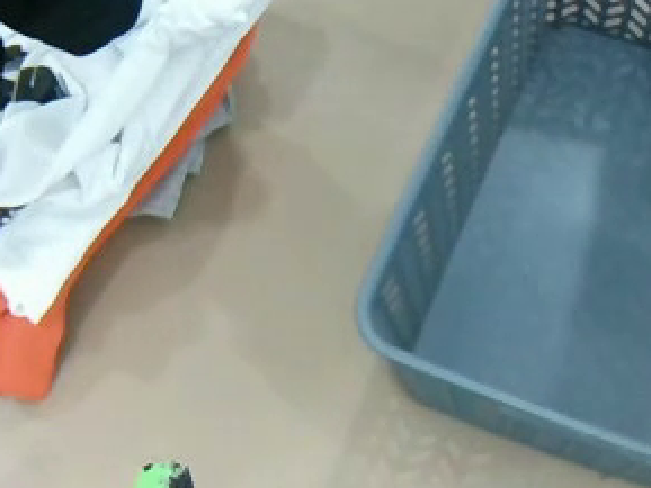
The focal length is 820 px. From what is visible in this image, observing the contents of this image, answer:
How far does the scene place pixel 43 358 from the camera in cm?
47.7

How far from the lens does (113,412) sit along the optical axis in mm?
479

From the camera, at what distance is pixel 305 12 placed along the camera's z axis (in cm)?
57.6

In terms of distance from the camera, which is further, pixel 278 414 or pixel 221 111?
pixel 221 111

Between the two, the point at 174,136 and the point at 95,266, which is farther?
the point at 95,266

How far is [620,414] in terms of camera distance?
42.7 cm

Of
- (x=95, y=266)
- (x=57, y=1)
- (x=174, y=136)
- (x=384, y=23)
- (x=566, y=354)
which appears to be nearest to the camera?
(x=57, y=1)

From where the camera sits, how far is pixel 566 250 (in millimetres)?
471

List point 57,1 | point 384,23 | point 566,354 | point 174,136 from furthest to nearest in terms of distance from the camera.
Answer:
point 384,23 → point 174,136 → point 566,354 → point 57,1

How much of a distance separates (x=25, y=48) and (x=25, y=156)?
0.254ft

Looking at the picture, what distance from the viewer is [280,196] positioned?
518 mm

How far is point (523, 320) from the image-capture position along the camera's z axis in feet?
1.503

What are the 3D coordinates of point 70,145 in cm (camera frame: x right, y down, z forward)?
(-13.7, -5.2, 42.3)

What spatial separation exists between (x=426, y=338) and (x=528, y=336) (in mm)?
58

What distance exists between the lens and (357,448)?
448mm

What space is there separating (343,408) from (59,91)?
24.3 cm

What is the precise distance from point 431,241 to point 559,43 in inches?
7.89

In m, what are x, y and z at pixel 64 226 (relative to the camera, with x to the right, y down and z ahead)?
(-0.152, -0.011, 0.461)

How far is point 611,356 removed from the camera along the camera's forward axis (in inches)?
17.39

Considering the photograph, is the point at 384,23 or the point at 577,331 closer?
the point at 577,331

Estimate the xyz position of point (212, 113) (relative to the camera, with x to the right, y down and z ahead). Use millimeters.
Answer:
(-74, -84, 529)

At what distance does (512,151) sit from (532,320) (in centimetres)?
11.1

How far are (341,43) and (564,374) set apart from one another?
0.892 feet
